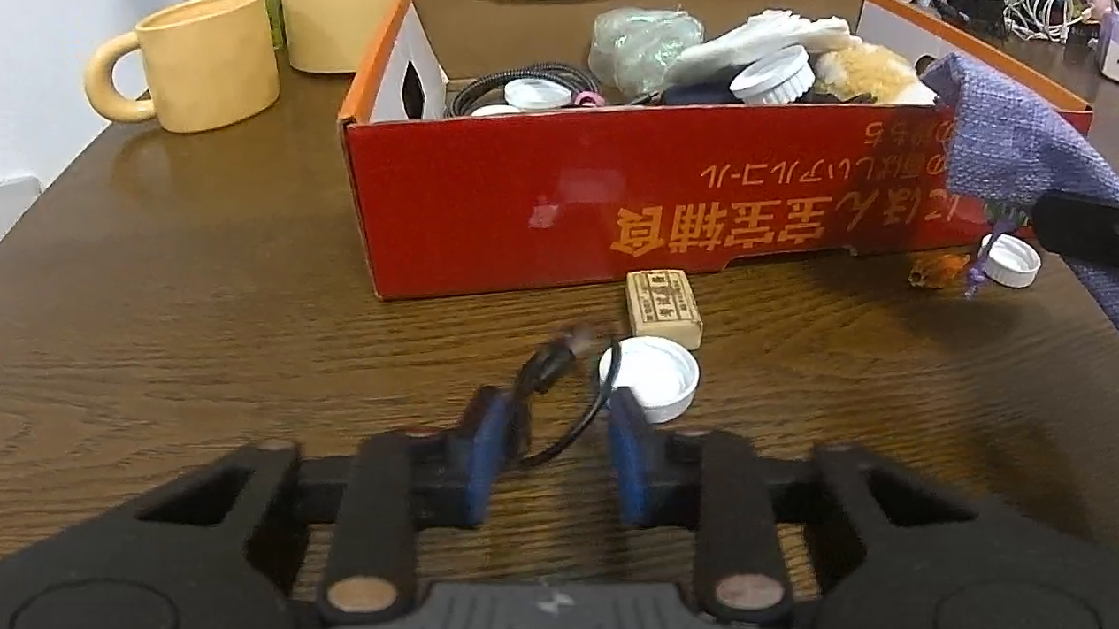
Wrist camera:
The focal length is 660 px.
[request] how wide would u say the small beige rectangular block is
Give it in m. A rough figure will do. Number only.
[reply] 0.02
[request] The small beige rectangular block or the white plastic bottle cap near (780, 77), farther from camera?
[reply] white plastic bottle cap
